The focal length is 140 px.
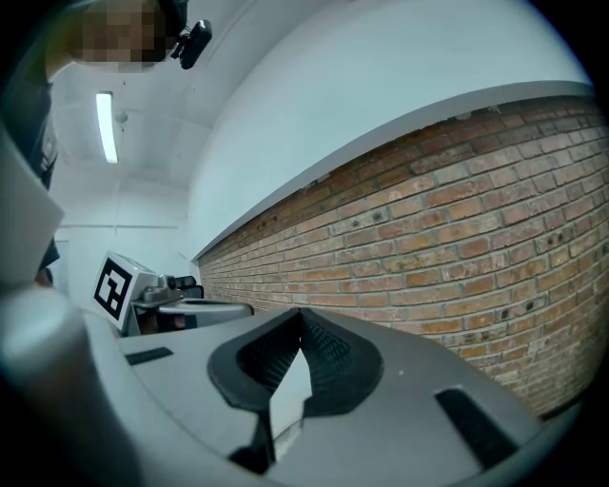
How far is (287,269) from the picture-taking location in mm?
766

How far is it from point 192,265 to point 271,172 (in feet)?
9.004

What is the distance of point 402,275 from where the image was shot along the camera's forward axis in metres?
0.417

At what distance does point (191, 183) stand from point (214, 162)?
160.5cm

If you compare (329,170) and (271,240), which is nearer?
(329,170)

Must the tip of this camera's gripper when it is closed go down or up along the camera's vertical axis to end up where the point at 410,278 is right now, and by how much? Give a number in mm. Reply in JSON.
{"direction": "down", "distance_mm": 72}

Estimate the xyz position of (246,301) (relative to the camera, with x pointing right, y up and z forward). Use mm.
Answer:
(-471, -512, 1090)

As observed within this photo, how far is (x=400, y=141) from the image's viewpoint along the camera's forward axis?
1.300ft

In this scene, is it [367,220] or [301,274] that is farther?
[301,274]

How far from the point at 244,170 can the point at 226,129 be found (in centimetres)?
81.3

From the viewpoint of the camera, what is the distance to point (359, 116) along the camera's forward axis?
0.355 meters

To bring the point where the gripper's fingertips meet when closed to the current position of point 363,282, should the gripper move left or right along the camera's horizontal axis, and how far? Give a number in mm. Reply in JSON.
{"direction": "right", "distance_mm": 229}

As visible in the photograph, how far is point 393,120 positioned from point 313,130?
0.287 metres

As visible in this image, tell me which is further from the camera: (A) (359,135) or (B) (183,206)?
(B) (183,206)

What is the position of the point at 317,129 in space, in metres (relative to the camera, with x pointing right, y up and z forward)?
(0.050, 0.413, 0.458)

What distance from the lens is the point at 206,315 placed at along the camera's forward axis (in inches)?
4.50

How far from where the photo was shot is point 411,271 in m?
0.399

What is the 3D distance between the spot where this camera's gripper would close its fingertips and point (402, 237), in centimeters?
46.1

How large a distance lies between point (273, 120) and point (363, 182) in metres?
0.584

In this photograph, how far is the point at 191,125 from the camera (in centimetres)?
137.0

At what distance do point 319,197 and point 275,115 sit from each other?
522 mm

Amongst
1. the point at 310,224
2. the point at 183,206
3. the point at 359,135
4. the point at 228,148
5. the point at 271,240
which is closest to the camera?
the point at 359,135

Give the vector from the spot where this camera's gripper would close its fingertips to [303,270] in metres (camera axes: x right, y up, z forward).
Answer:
(0.003, -0.097, 0.591)

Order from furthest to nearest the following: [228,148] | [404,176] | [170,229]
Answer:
[170,229] → [228,148] → [404,176]

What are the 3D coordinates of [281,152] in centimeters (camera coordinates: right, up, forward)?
(-10.3, 39.6, 58.6)

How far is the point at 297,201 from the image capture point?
0.718m

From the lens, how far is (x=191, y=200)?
7.032 ft
